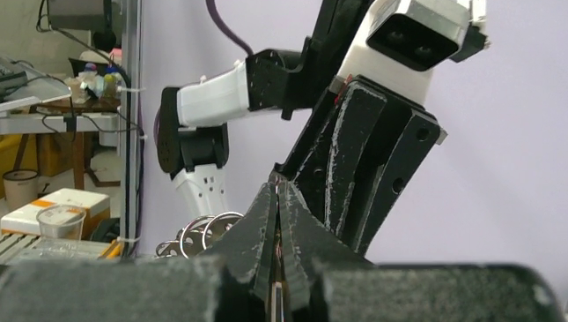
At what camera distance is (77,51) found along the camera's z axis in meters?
3.567

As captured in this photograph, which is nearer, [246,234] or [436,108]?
[246,234]

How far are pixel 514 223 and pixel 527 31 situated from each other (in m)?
0.392

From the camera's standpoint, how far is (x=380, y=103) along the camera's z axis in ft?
0.699

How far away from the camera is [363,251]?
0.705ft

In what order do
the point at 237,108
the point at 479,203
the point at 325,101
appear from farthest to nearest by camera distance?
1. the point at 479,203
2. the point at 237,108
3. the point at 325,101

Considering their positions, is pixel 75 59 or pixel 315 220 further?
pixel 75 59

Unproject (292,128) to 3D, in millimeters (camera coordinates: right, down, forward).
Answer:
(17, -65, 758)

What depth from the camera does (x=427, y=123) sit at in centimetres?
21.6

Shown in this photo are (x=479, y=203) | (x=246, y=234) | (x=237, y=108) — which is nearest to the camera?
(x=246, y=234)

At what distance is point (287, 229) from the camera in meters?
0.098

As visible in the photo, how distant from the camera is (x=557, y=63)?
712 mm

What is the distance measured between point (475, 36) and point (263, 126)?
57.4 cm

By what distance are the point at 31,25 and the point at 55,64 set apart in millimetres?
422

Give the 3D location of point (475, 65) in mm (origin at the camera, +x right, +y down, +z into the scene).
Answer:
(366, -181, 715)

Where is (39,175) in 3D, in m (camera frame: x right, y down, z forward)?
(-1.674, 0.096, 2.579)

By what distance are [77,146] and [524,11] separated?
2834mm

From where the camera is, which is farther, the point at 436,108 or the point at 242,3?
the point at 436,108

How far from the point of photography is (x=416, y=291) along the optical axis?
0.032 meters

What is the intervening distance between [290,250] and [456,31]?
163 millimetres

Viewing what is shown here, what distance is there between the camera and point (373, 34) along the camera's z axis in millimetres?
213

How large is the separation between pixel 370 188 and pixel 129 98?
0.609 m

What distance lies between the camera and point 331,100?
9.19 inches
